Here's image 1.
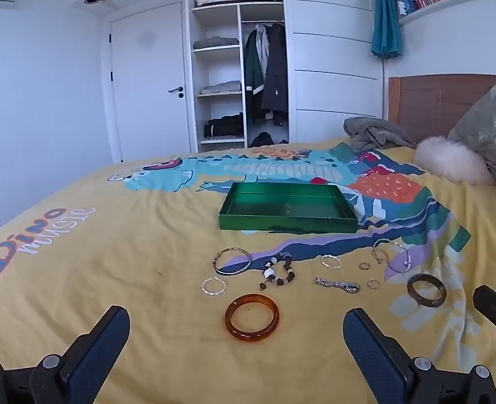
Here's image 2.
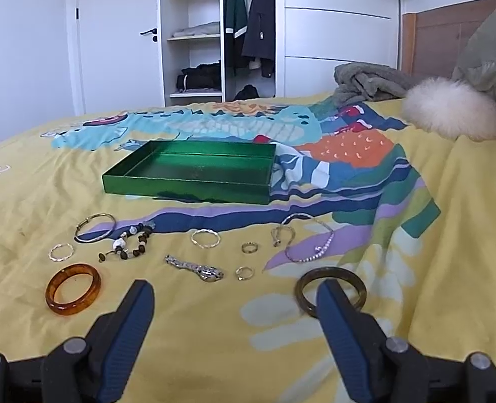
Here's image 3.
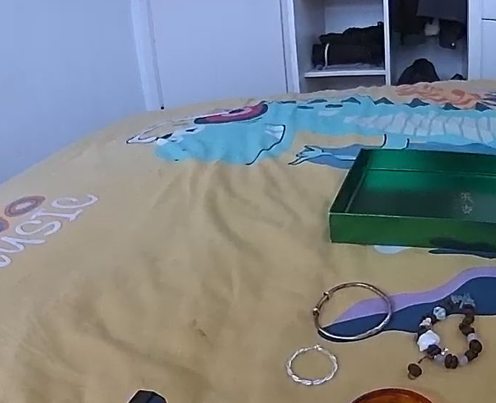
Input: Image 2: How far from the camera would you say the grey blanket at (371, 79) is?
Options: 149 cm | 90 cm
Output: 90 cm
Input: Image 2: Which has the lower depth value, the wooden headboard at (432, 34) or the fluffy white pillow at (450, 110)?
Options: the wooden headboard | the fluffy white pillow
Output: the fluffy white pillow
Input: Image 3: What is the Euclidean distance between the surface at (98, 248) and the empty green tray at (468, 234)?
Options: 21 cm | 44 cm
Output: 44 cm
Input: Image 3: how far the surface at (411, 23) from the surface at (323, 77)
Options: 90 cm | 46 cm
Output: 46 cm
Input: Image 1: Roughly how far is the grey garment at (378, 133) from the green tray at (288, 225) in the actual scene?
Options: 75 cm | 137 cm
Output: 75 cm
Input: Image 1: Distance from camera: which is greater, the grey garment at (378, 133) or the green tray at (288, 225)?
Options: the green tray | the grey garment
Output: the grey garment
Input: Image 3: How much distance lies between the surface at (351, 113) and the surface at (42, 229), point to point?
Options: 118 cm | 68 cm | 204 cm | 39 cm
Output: 68 cm
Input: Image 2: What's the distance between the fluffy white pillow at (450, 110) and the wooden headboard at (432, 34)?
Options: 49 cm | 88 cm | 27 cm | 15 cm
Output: 88 cm
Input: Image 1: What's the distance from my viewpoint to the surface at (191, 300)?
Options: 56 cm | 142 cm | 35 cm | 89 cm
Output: 35 cm
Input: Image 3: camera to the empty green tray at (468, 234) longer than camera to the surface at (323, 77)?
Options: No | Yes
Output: No
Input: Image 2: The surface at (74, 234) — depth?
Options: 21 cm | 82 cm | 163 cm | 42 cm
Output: 42 cm
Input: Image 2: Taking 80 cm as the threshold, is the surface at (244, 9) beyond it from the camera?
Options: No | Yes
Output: Yes
